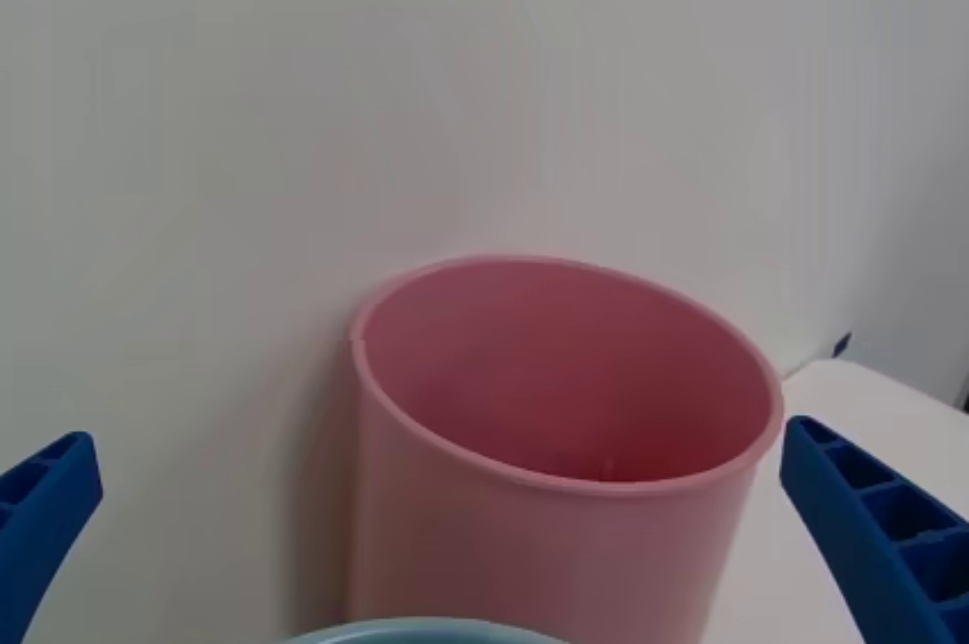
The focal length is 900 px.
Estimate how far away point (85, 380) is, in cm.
30.2
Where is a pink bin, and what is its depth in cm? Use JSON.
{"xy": [583, 455], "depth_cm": 45.1}
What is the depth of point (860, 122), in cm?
66.3
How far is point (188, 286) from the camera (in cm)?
31.8
